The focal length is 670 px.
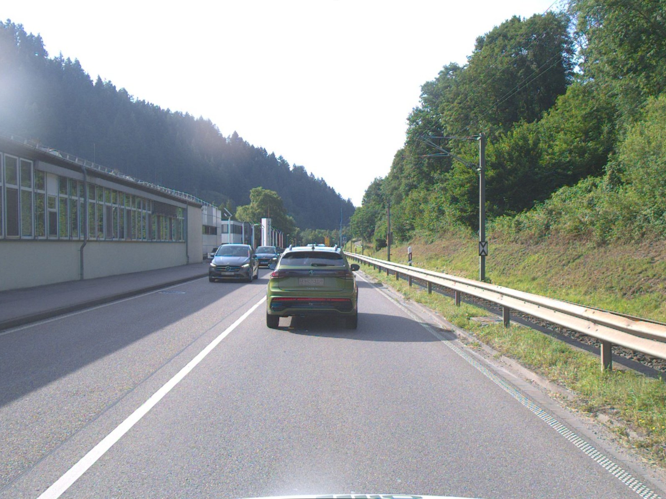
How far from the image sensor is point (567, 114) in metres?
56.8

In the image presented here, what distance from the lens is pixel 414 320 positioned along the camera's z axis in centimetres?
1420

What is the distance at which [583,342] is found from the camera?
9.59 meters

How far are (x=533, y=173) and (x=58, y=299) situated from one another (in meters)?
49.9

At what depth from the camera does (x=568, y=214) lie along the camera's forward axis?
37.3 metres

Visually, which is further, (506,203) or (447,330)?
(506,203)

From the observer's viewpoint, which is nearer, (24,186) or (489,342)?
(489,342)

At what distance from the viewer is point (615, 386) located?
259 inches

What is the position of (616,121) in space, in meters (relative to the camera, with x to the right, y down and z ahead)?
(20.81, -8.99, 49.25)

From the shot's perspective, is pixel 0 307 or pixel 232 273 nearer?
pixel 0 307

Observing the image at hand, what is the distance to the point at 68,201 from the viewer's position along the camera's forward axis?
23.9 m

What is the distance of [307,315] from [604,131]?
53.3 metres

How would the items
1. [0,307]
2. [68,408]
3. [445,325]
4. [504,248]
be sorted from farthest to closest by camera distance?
[504,248] → [0,307] → [445,325] → [68,408]

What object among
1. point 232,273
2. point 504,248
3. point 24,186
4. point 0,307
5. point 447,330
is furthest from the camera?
point 504,248

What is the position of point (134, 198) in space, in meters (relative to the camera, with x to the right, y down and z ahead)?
(-9.77, -2.39, 33.04)

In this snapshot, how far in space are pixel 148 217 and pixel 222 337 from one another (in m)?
25.6

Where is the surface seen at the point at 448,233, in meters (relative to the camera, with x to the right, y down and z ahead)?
(12.70, -1.67, 73.80)

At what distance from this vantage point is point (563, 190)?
161 feet

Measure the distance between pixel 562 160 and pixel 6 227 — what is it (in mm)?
51200

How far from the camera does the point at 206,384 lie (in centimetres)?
744

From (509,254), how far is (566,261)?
9.23 metres

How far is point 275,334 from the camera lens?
11721 mm

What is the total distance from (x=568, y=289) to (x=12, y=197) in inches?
834
